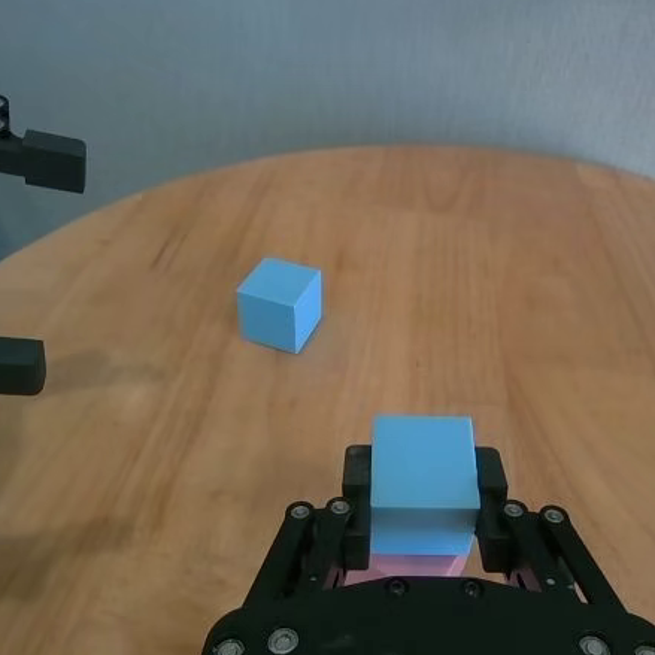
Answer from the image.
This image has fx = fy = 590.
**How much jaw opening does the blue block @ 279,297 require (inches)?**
~1.6 inches

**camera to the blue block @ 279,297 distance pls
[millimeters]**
~268 millimeters

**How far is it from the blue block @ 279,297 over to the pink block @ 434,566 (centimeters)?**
~14.2 centimeters

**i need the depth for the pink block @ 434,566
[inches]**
~6.5 inches

